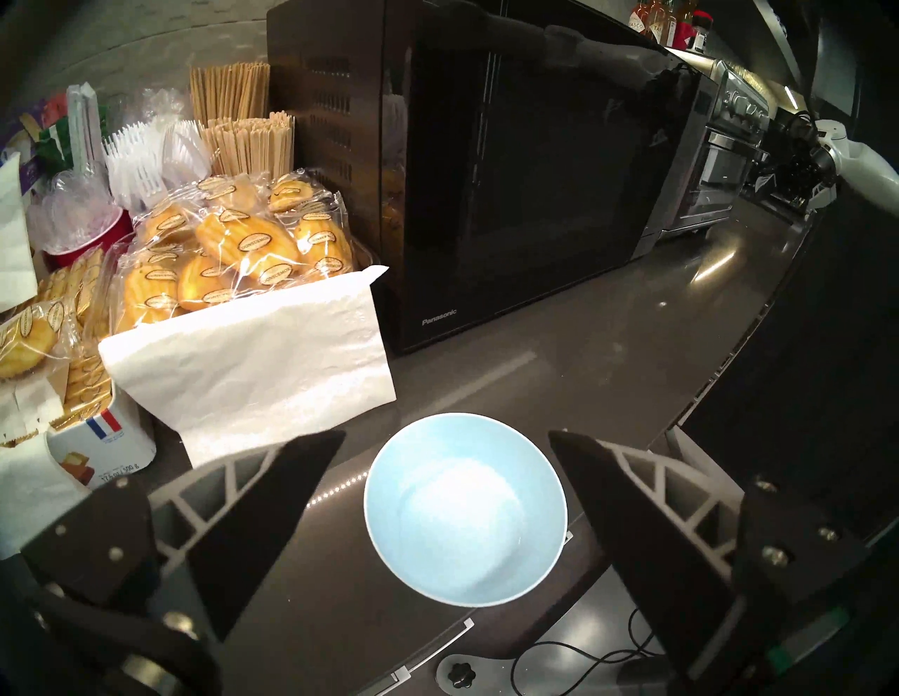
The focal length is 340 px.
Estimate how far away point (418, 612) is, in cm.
18.5
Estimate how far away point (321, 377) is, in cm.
25.0
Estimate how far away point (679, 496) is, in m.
0.069
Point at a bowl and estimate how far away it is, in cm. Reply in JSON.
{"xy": [464, 508], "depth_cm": 23.1}
